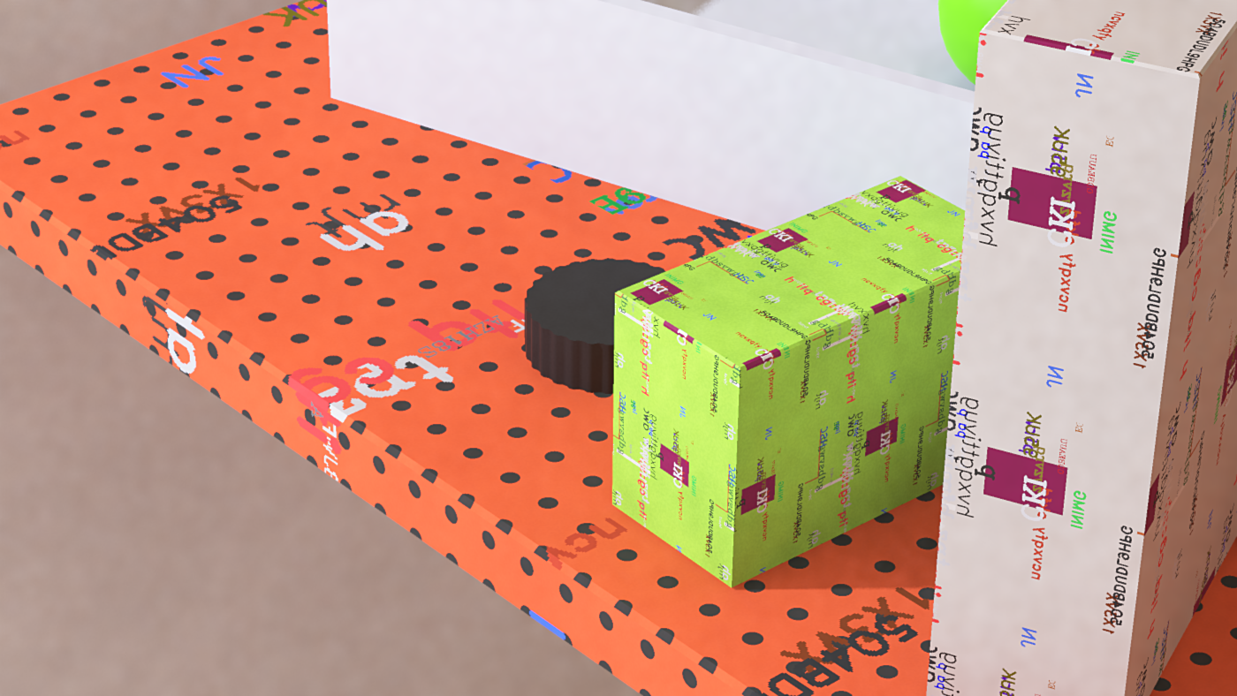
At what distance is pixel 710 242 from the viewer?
115.1cm

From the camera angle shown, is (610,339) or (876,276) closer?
(876,276)

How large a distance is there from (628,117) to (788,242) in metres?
0.195

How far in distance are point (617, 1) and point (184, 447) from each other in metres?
0.475

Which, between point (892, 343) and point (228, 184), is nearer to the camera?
point (892, 343)

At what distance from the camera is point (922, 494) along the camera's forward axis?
1011 mm

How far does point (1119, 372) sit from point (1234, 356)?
0.093m

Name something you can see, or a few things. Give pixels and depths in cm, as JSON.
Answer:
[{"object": "box", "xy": [789, 381], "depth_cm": 94.2}]

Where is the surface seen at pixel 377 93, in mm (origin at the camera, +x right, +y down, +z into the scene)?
(-95, -101, 1233)

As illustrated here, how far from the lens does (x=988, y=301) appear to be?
0.844 metres

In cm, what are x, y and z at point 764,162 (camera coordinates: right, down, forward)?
(5.4, -6.8, 114.5)

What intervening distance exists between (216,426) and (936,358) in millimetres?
637

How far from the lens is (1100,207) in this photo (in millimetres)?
815

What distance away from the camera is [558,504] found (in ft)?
3.297

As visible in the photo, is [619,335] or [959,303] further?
[619,335]

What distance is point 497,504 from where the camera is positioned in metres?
1.004

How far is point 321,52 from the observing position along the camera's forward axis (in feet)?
4.204

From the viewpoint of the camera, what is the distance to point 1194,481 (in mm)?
906
